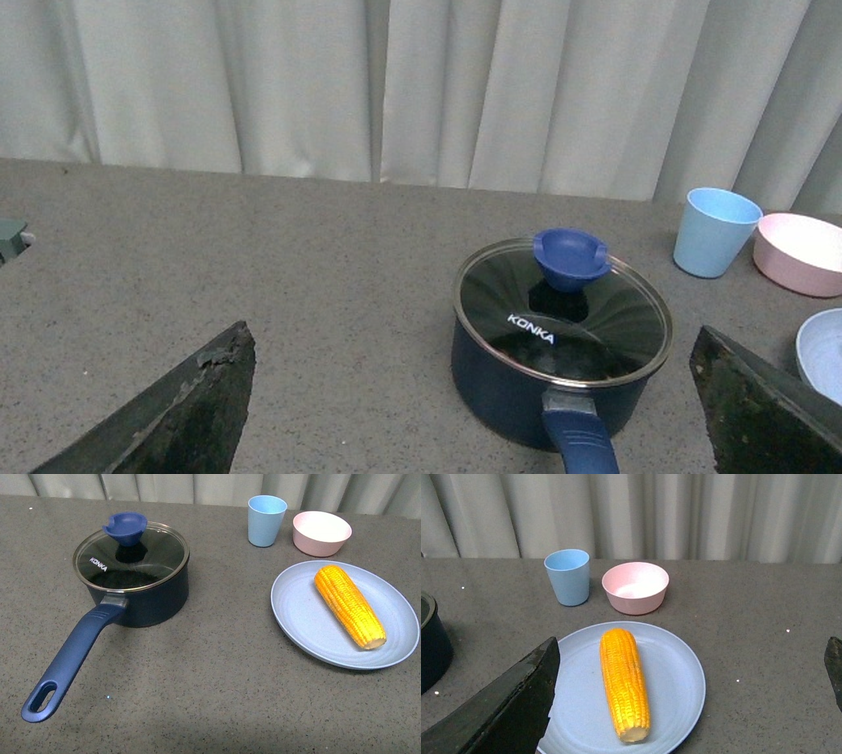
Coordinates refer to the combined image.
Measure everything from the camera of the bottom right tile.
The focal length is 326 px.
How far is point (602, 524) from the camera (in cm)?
72.4
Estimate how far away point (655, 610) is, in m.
0.574
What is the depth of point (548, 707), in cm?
9.1
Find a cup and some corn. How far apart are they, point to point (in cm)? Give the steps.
Cup: at (567, 577), depth ≈ 54.2 cm
Corn: at (625, 682), depth ≈ 37.7 cm
Difference across the image ≈ 16.4 cm
Depth difference = 54.2 − 37.7 = 16.5 cm
Straight-line distance = √(difference across the image² + depth difference²) = √(16.4² + 16.5²) = 23.3 cm
